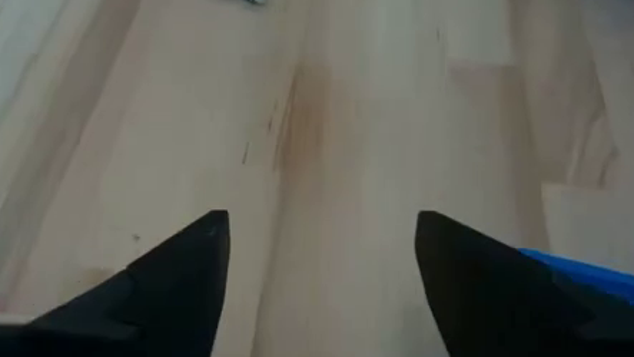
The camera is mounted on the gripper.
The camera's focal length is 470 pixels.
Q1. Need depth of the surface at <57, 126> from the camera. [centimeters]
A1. 25.0 cm.

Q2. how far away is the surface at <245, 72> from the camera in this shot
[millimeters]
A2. 276 mm.

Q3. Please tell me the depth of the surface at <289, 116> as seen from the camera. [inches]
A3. 10.4 in.

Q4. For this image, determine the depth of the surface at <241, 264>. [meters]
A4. 0.223 m.

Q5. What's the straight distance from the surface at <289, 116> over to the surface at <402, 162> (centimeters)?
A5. 6.8 cm.

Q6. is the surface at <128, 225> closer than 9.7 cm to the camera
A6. No.

